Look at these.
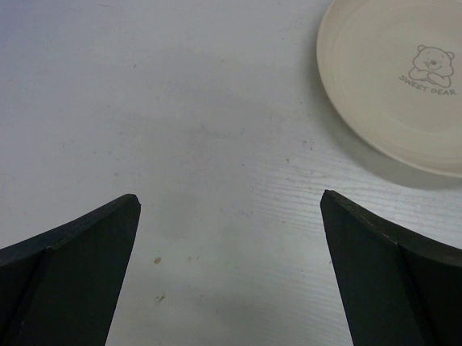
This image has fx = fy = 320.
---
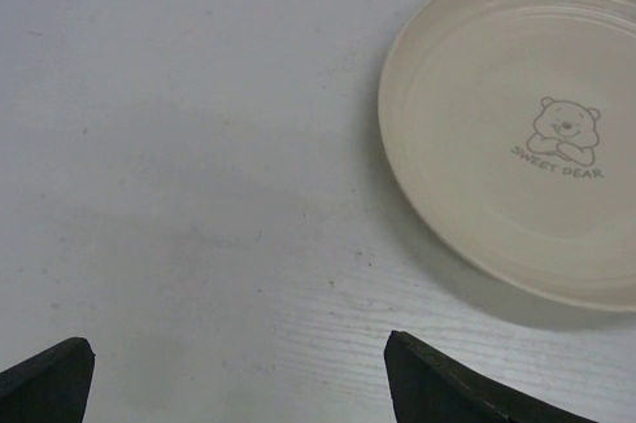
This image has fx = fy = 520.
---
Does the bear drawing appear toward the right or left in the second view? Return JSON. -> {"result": "right"}
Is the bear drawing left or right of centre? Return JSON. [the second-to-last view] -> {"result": "right"}
